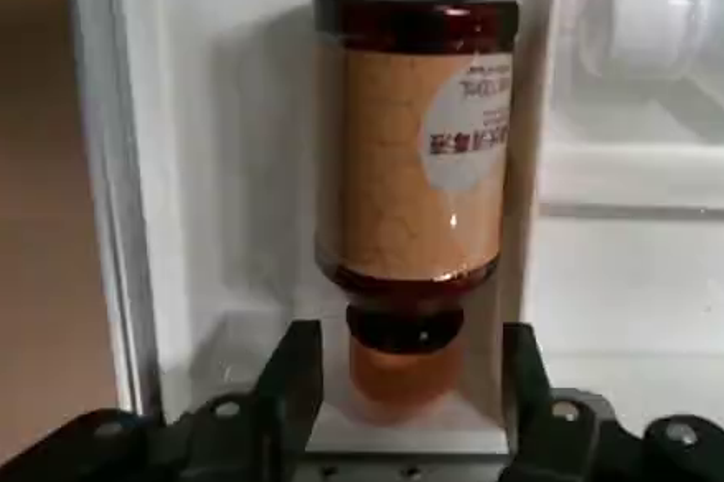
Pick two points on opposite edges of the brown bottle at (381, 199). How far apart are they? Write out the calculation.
Actual size ≈ 4.1 cm
Edge pixels: (317, 199), (500, 199)
Size in pixels = 500 - 317 = 183 px
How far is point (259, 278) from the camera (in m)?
0.180
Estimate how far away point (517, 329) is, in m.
0.141
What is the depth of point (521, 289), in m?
0.153
